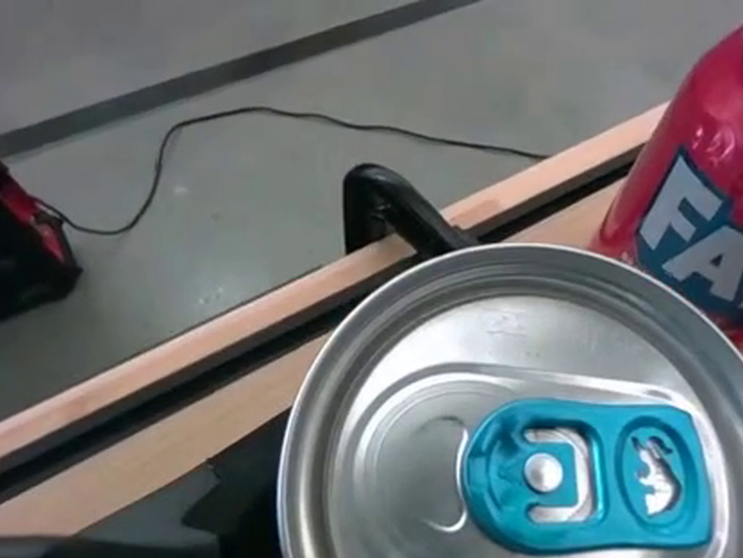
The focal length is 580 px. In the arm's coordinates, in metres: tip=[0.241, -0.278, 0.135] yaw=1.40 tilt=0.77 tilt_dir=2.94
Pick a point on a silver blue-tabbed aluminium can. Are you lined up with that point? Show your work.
Silver blue-tabbed aluminium can: pixel (540, 483)
Spot straight below the gripper: (497, 417)
Gap right in the image ≈ -0.001 m
Gap up in the image ≈ -0.017 m
Image right, in the arm's axes = (cos(yaw), sin(yaw)) = (cos(1.40), sin(1.40)) = (0.170, 0.985)
Image up, in the arm's axes = (-sin(yaw), cos(yaw)) = (-0.985, 0.170)
Move = gap right · image right + gap up · image up = -0.001 · (0.170, 0.985) + (-0.017) · (-0.985, 0.170) = (0.017, -0.004) m
New position = tip + move = (0.241, -0.278) + (0.017, -0.004) = (0.258, -0.282) m
Distance to move = √(0.017² + (-0.004)²) = 0.017 m
Lined up (within 0.02 m)? 0.017 < 0.02, so yes
